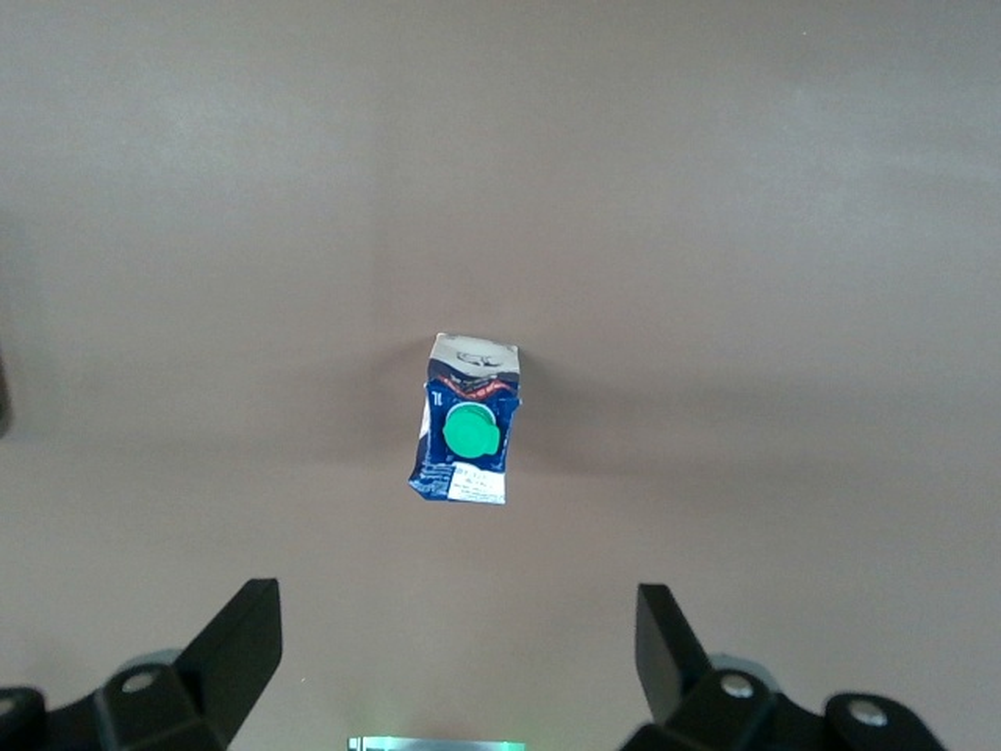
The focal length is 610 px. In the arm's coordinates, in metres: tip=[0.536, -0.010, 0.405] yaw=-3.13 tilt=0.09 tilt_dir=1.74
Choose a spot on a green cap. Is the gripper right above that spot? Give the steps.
Green cap: pixel (471, 423)
Where the gripper would land: (478, 396)
Error right in the picture ≈ -0.004 m
Error up in the picture ≈ -0.012 m
Picture right, in the arm's axes = (cos(yaw), sin(yaw)) = (cos(-3.13), sin(-3.13)) = (-1.000, -0.012)
Picture up, in the arm's axes = (-sin(yaw), cos(yaw)) = (0.012, -1.000)
Move = error right × picture right + error up × picture up = -0.004 × (-1.000, -0.012) + (-0.012) × (0.012, -1.000) = (0.004, 0.012) m
New position = tip + move = (0.536, -0.010) + (0.004, 0.012) = (0.540, 0.002) m
Distance to move = √(0.004² + 0.012²) = 0.013 m
Lined up (within 0.02 m)? 0.013 < 0.02, so yes
